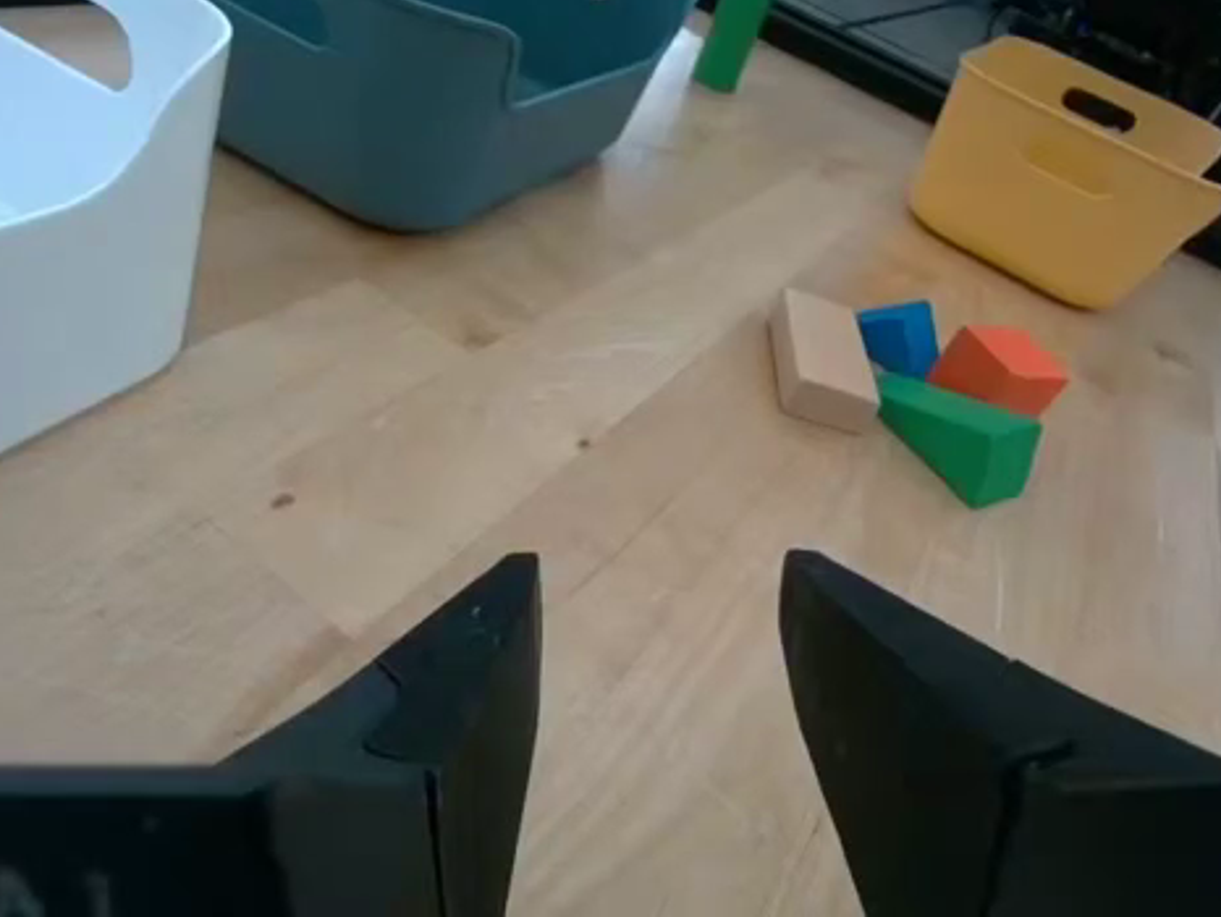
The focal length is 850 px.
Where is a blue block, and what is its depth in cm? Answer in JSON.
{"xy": [897, 328], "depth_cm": 31.7}
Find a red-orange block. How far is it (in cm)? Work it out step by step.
Position in the image: (996, 368)
Edges: (947, 347), (1064, 386)
Size in pixels = √((1064 - 947)² + (386 - 347)²) = 123 px
Real size ≈ 4.1 cm
Depth = focal length · real size / size in pixels = 850 · 4.1 / 123 = 28.3 cm
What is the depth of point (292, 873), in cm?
3.7
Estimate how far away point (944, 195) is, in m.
0.429
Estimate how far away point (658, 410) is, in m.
0.258
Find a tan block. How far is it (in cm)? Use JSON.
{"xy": [826, 383], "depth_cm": 27.3}
